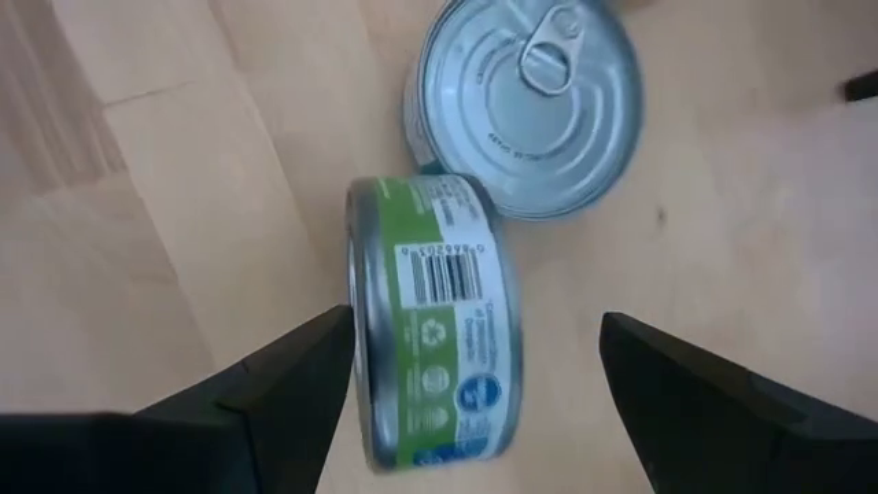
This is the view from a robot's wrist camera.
Straight-line range from the fingertips to the green-sided tin at (434, 301): 19 mm.
